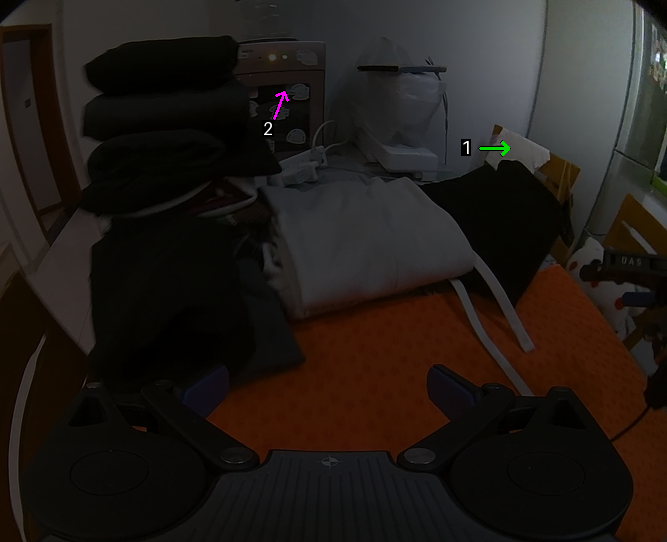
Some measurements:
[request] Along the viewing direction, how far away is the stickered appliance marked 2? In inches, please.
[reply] 26.7
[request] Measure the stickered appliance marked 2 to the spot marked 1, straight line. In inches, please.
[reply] 35.7
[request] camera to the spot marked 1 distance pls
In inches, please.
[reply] 40.2
